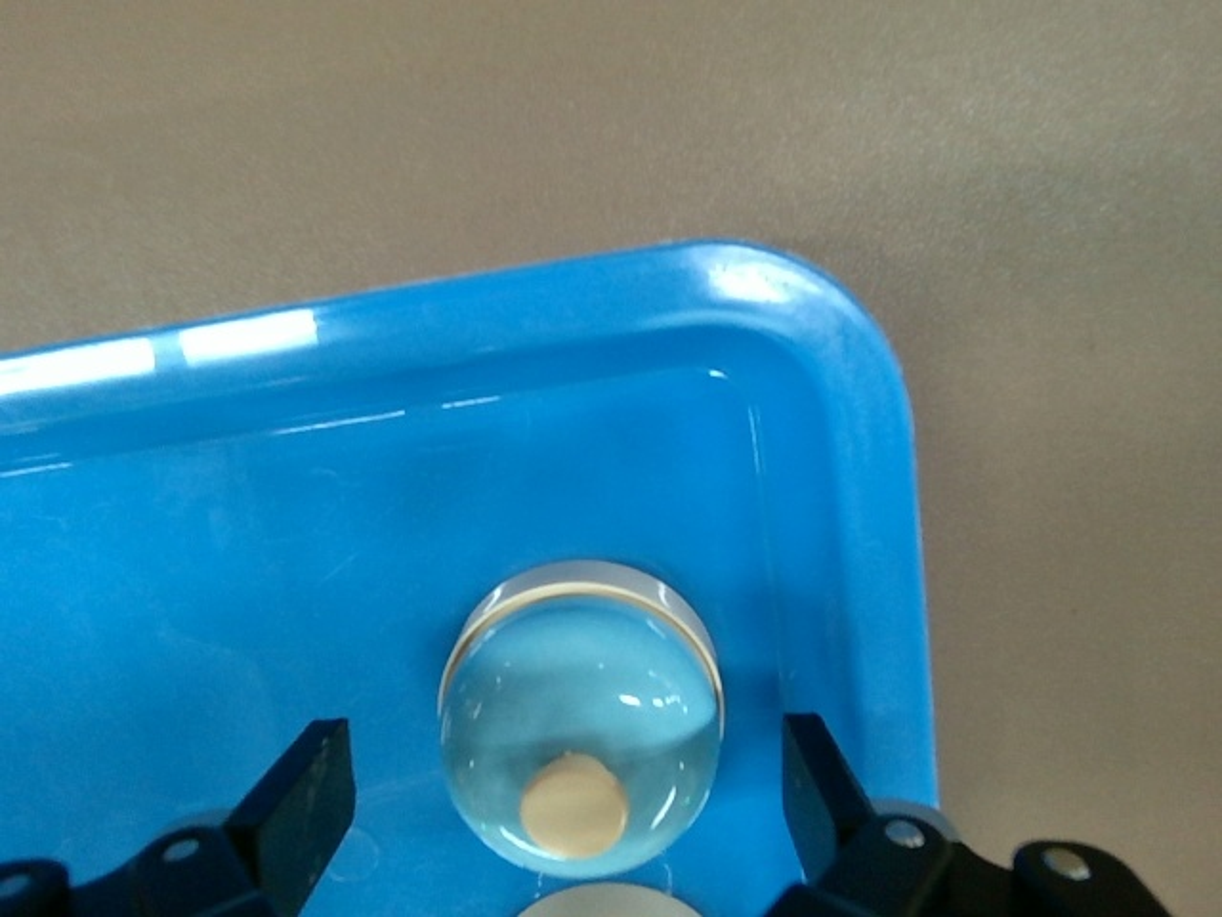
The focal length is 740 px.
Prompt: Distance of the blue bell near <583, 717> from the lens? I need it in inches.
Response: The blue bell near <583, 717> appears at a camera distance of 5.5 inches.

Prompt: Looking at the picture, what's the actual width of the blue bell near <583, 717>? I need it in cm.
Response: To grasp the blue bell near <583, 717>, the gripper must open about 5.7 centimetres.

